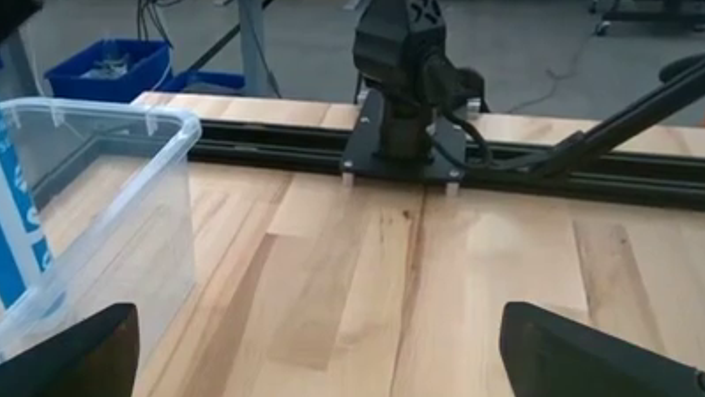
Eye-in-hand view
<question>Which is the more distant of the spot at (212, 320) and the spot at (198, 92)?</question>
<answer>the spot at (198, 92)</answer>
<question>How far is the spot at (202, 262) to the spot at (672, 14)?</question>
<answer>about 373.5 centimeters</answer>
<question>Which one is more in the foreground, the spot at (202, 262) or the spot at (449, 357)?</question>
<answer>the spot at (449, 357)</answer>
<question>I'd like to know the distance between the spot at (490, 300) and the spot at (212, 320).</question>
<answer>about 22.3 centimeters</answer>
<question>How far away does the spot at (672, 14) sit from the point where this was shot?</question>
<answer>about 353.0 centimeters</answer>
